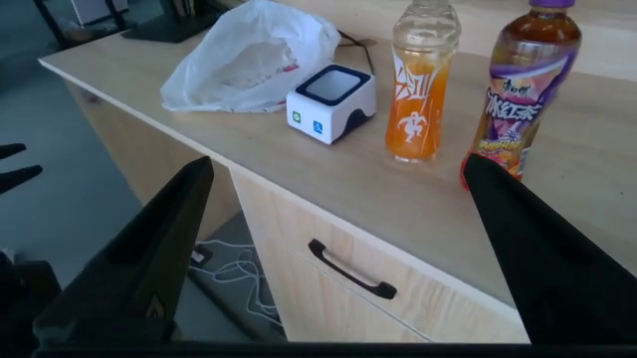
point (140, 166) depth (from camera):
123 centimeters
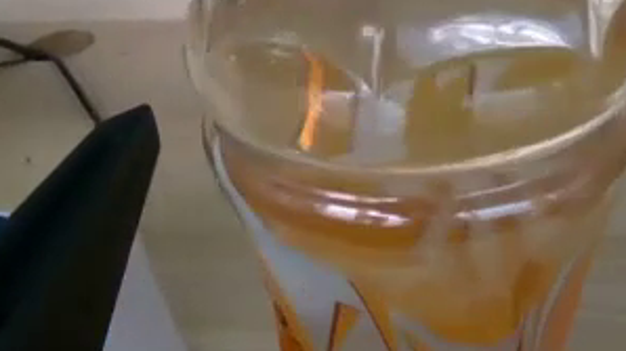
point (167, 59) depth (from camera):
47 centimeters
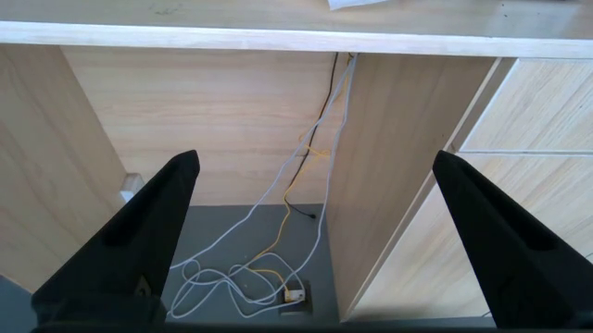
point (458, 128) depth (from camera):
37 centimeters
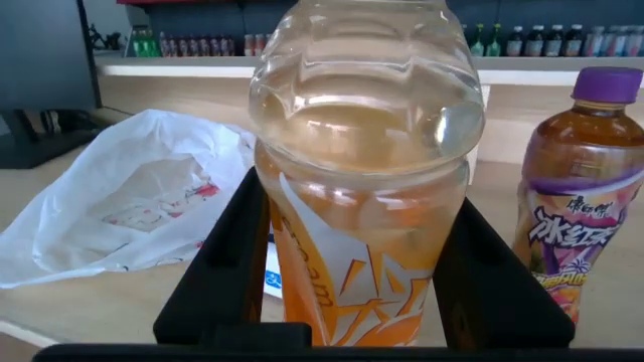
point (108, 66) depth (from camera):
66 centimeters
